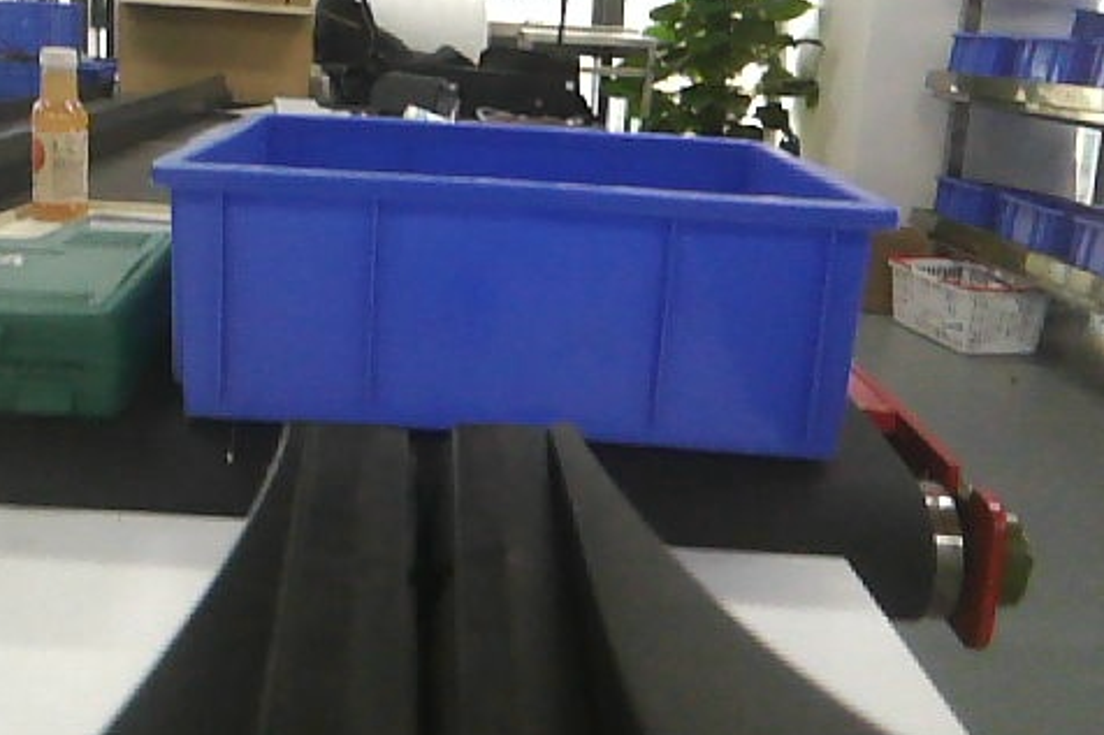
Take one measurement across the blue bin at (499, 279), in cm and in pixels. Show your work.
Real size ≈ 44.1 cm
Edges: (176, 257), (856, 304)
Size in the image = √((856 − 176)² + (304 − 257)²) = 682 px
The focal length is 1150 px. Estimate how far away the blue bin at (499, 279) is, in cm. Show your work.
Distance from the camera = focal length × real size / size in the image = 1150 × 44.1 / 682 = 74.4 cm
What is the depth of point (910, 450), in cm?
83.2
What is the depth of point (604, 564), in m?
0.09
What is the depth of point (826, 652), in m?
0.60
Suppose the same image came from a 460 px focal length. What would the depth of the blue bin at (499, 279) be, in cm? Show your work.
Distance from the camera = focal length × real size / size in the image = 460 × 44.1 / 682 = 29.7 cm
